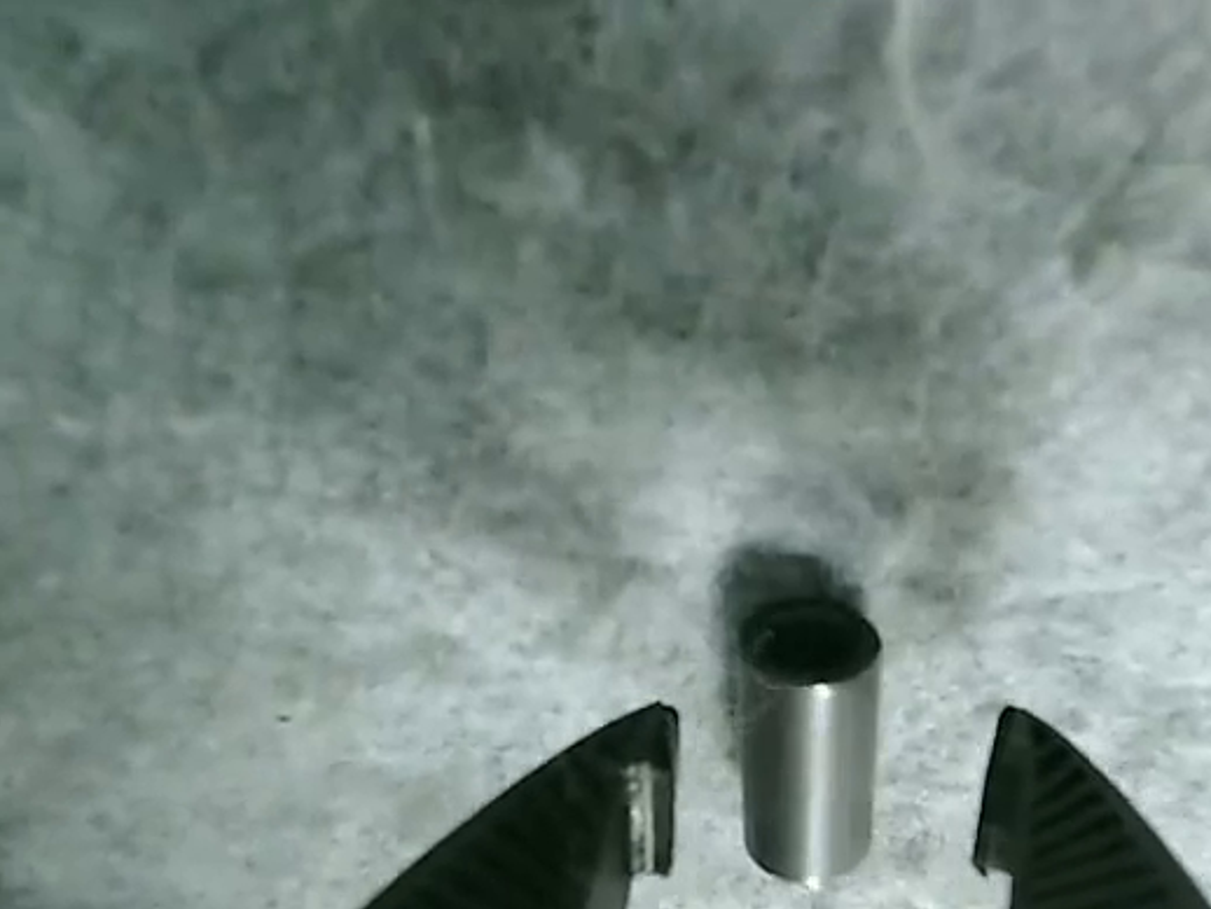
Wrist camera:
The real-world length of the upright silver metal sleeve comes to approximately 4 centimeters.
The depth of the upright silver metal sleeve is 13 centimeters.
